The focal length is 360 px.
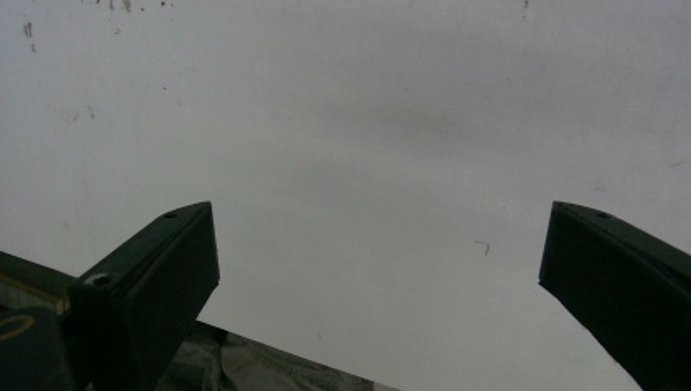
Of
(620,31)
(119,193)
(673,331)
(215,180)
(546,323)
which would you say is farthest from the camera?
(119,193)

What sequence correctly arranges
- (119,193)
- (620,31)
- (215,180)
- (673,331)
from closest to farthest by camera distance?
(673,331), (620,31), (215,180), (119,193)

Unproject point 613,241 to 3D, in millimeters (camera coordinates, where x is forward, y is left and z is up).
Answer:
(73, -56, -10)

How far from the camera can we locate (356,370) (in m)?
0.209

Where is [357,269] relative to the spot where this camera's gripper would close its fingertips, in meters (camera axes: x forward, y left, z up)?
(0.078, 0.002, -0.034)

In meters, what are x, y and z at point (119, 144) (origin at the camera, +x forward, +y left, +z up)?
(0.211, 0.135, 0.031)

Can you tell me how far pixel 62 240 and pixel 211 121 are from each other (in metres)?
0.157

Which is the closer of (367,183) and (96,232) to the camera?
(367,183)

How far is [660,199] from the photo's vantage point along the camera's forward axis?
0.476ft

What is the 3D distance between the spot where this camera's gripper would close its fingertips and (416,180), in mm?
64

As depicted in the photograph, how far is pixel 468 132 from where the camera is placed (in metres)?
0.158

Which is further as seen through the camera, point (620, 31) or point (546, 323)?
point (546, 323)

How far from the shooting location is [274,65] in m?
0.172

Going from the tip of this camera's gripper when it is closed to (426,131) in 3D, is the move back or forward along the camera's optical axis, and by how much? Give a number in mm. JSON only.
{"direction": "forward", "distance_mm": 50}

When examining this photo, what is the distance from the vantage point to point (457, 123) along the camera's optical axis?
0.517 feet

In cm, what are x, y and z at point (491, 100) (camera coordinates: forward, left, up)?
(15.2, -6.3, 4.1)

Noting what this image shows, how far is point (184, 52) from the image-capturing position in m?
0.183

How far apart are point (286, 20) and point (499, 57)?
0.317 ft

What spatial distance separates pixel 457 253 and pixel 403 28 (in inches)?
4.22

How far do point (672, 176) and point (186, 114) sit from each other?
22.7 centimetres

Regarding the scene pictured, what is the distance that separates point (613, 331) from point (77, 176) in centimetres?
28.0

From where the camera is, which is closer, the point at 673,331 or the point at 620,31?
the point at 673,331

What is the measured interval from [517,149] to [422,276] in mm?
76

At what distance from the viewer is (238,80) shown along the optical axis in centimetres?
17.9

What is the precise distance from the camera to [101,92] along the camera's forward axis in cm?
20.5

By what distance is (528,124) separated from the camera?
15.0cm

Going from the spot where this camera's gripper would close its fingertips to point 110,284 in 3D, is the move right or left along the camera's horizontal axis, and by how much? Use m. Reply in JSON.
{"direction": "left", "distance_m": 0.048}
